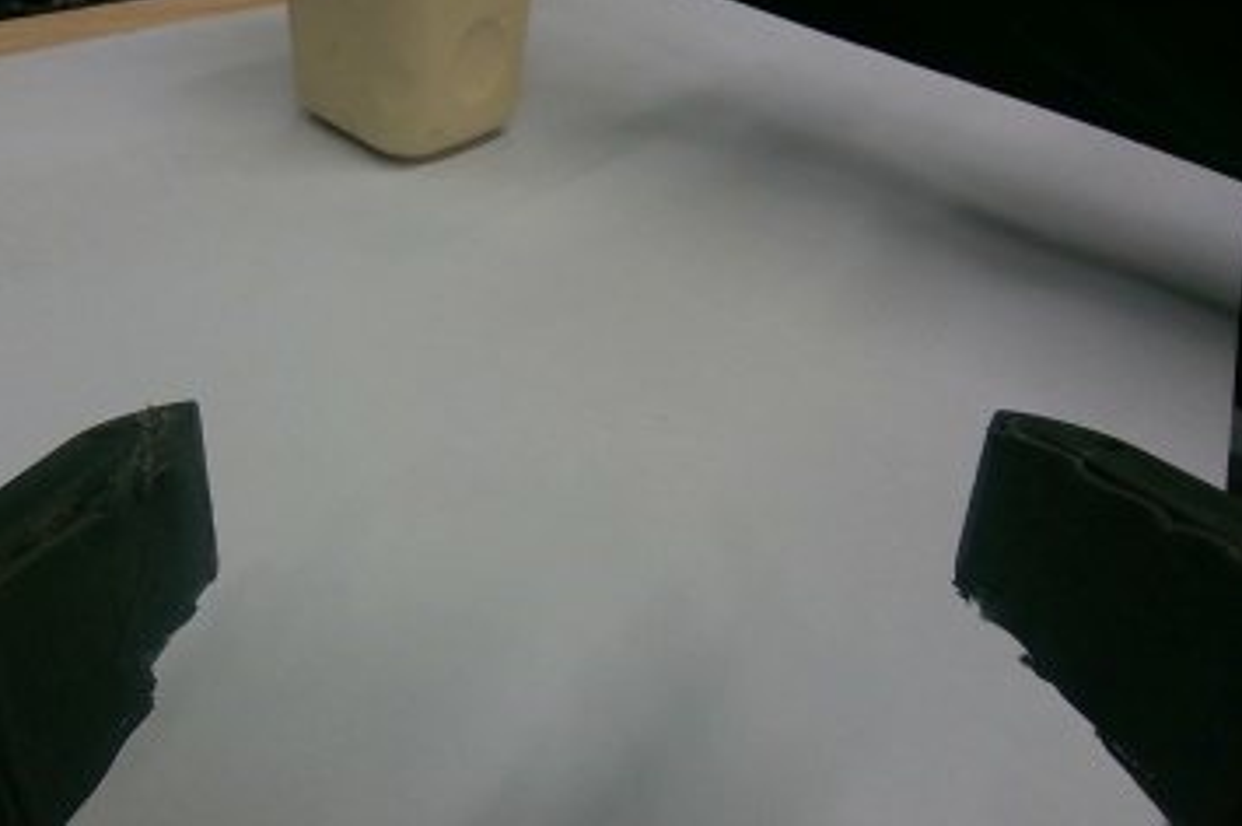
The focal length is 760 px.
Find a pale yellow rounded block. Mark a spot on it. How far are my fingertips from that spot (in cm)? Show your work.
Where the fingertips would meet: pixel (579, 457), depth ≈ 11.4 cm
Pale yellow rounded block: pixel (407, 50), depth ≈ 28.7 cm
Ahead = object depth − fingertip depth = 28.7 − 11.4 = 17.3 cm
Right of the fingertips ≈ -5.0 cm
Down from the fingertips ≈ -14.3 cm
Total distance = √(ahead² + right² + down²) = √(17.3² + (-5.0)² + (-14.3)²) = 23.0 cm
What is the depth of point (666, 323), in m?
0.270
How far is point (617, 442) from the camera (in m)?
0.224
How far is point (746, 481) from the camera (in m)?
0.221
